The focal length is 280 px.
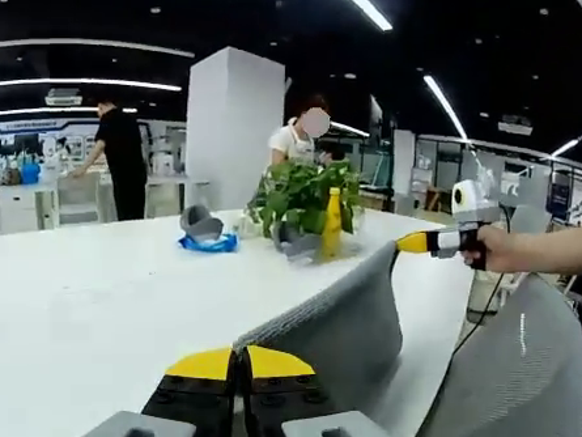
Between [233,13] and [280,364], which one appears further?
[233,13]

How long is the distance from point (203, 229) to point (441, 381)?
702 millimetres

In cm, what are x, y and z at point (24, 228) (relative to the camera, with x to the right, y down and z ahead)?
(-234.6, 8.4, 159.8)

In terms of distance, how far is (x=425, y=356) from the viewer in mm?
383

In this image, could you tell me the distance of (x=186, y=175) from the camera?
3.598 m

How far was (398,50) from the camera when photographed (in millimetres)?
3113

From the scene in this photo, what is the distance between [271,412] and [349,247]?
3.038 ft

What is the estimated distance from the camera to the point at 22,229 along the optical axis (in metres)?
1.589

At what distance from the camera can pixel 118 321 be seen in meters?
0.379

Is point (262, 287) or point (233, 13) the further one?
point (233, 13)

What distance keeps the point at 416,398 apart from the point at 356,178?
0.734m

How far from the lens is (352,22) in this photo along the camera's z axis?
8.867 ft

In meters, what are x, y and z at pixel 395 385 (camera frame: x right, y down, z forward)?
(0.157, 0.230, 0.319)

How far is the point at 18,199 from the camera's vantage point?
155.3cm

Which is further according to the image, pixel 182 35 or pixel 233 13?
pixel 182 35

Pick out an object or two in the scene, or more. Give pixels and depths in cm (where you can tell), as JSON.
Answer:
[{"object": "grey towel", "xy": [343, 329]}, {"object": "white table", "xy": [37, 334], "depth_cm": 27.1}]

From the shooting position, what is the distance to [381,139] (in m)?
2.146

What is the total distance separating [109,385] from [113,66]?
510.7cm
